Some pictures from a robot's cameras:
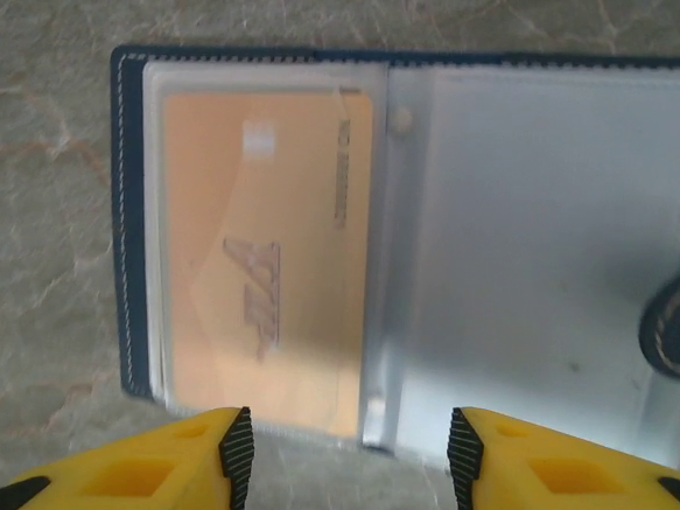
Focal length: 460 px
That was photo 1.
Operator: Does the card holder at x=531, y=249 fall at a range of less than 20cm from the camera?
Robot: yes
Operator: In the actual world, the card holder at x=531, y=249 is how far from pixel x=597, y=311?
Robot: Best guess: 1.9cm.
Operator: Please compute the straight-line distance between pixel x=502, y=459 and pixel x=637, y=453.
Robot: About 5.6cm apart.
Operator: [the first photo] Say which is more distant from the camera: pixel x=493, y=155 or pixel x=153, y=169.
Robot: Probably pixel x=153, y=169.
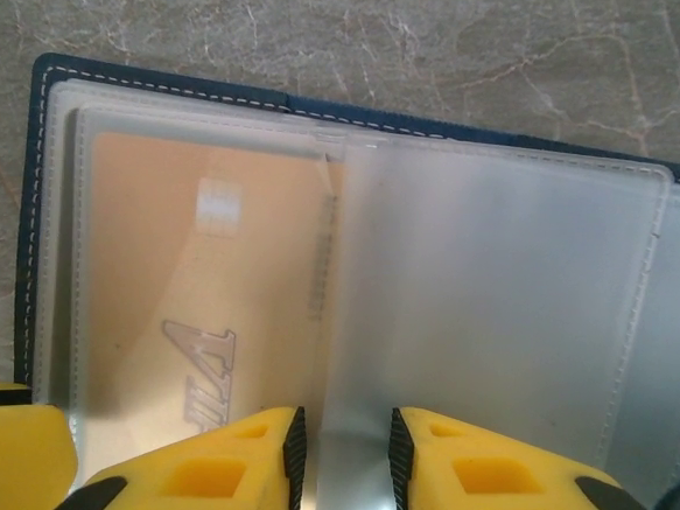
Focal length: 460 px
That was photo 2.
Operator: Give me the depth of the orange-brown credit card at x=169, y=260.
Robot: 9.2cm or so.
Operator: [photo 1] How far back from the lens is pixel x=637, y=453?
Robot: 10.0cm from the camera.
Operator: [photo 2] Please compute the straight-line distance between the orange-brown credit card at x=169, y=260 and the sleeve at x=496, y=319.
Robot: ~6.4cm
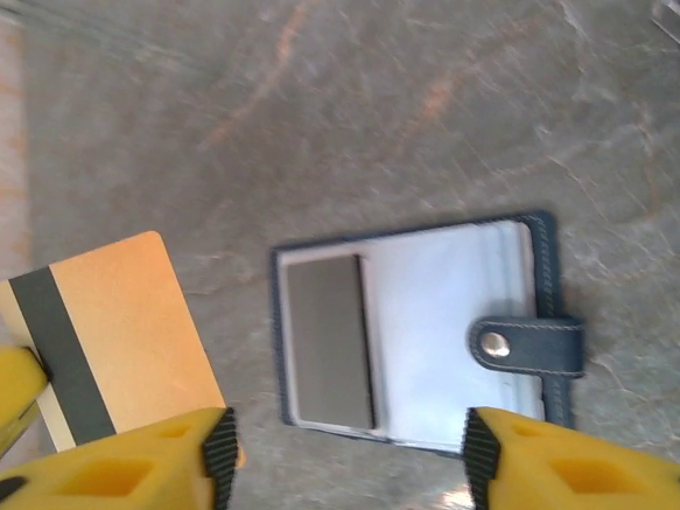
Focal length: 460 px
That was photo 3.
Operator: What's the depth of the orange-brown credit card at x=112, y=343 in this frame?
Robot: Roughly 14.6cm.
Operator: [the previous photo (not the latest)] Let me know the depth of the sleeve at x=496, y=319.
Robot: About 8.1cm from the camera.
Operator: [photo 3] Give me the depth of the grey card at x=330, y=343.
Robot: It's about 23.4cm away.
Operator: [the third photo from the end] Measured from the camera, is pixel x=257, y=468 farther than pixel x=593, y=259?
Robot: yes
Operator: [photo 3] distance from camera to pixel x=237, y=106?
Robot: Maybe 30.0cm.
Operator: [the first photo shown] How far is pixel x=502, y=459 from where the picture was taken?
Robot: Around 6.7cm.
